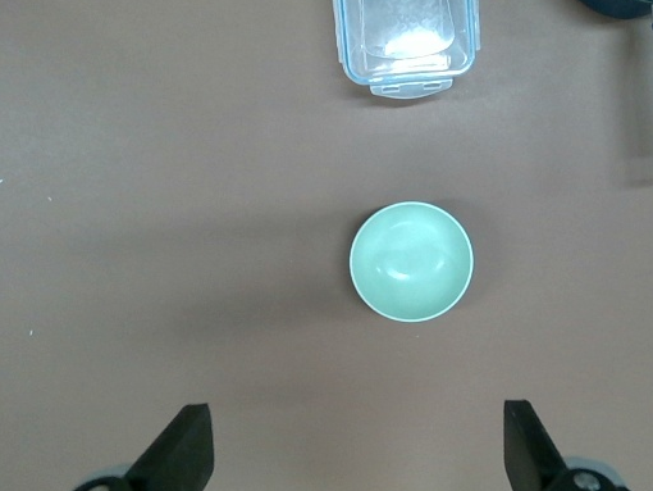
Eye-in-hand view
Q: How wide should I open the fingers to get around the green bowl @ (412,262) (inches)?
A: Looks like 5.5 in.
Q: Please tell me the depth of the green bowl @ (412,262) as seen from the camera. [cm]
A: Roughly 59.3 cm.
